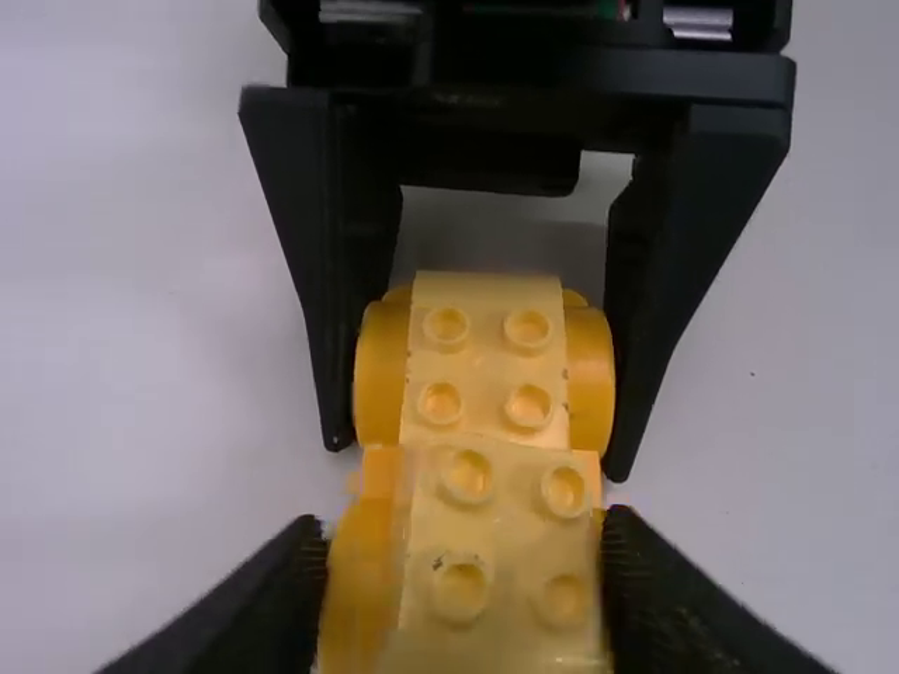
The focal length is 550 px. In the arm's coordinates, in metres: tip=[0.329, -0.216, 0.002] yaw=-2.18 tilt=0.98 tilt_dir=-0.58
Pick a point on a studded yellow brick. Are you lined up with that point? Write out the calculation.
Studded yellow brick: pixel (485, 563)
Spot straight below the gripper: (464, 541)
Offset right in the image ≈ 0.003 m
Offset up in the image ≈ -0.005 m
Image right, in the arm's axes = (cos(yaw), sin(yaw)) = (cos(-2.18), sin(-2.18)) = (-0.572, -0.820)
Image up, in the arm's axes = (-sin(yaw), cos(yaw)) = (0.820, -0.572)
Move = offset right * image right + offset up * image up = 0.003 * (-0.572, -0.820) + (-0.005) * (0.820, -0.572) = (-0.006, 0.000) m
New position = tip + move = (0.329, -0.216) + (-0.006, 0.000) = (0.323, -0.216) m
Distance to move = sqrt((-0.006)^2 + 0.000^2) = 0.006 m
Lined up (within 0.02 m)? 0.006 < 0.02, so yes
